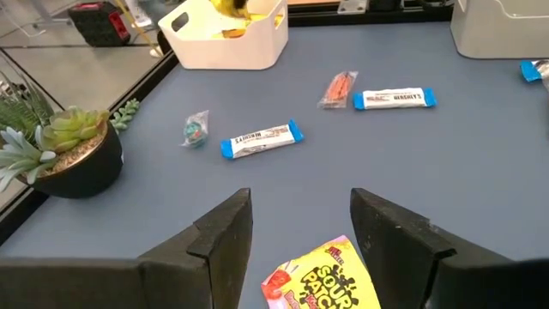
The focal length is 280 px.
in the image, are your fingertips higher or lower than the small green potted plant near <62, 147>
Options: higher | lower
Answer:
lower
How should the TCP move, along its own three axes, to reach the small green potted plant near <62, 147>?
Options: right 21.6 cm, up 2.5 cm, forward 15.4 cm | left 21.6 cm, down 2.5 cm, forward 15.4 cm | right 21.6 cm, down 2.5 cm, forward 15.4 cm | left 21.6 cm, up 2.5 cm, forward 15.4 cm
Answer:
left 21.6 cm, down 2.5 cm, forward 15.4 cm
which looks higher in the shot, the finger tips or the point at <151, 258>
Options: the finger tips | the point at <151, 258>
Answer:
the finger tips
